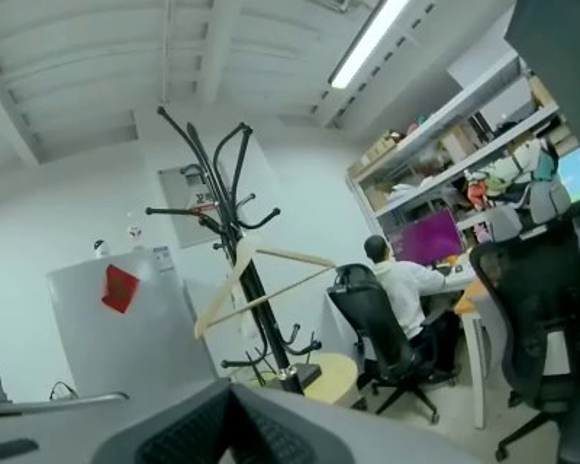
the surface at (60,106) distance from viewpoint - 0.99m
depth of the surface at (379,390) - 1.58m
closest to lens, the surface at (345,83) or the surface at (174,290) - the surface at (174,290)
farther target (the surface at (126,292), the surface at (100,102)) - the surface at (100,102)
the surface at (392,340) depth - 1.24m
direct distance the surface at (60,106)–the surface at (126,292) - 1.66m
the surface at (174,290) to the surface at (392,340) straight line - 1.27m
